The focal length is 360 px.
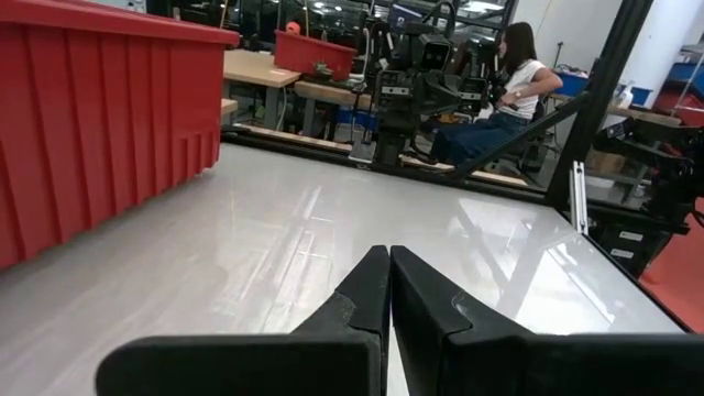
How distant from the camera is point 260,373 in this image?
3.6 cm

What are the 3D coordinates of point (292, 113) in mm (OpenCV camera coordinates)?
(-430, -600, 2425)

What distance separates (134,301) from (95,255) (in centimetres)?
9.3

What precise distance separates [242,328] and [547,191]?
29.00 inches

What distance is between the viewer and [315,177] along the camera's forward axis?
70.6cm

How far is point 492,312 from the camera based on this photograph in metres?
0.065

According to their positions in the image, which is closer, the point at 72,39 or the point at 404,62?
the point at 72,39

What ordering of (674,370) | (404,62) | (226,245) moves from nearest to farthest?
1. (674,370)
2. (226,245)
3. (404,62)

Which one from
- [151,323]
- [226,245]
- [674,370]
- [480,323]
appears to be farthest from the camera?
[226,245]

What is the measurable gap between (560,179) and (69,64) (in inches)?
33.53

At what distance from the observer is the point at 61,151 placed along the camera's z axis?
1.067ft

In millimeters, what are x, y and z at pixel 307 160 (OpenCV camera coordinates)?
(-107, -94, 803)

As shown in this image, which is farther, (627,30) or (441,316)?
(627,30)

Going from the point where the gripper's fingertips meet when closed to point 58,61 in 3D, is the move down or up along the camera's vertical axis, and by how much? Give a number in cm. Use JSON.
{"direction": "up", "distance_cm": 13.8}

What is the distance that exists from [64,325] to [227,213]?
0.240 m

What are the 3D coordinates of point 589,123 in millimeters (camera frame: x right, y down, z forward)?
(487, -163, 734)

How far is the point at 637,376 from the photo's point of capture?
3.6cm

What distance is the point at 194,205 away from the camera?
1.678 ft

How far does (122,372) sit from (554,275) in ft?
1.879

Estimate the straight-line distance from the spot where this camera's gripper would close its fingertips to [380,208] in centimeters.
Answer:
51.2

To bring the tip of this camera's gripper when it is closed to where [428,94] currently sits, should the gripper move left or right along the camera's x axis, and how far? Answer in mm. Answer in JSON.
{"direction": "right", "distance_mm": 110}

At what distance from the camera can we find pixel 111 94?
361mm

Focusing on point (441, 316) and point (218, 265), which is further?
point (218, 265)

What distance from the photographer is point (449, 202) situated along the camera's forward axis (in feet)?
2.336

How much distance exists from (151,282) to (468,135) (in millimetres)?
2167

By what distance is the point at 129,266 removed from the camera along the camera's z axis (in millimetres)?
363

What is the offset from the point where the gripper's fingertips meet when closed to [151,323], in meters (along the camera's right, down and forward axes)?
(-0.184, 0.085, 0.192)
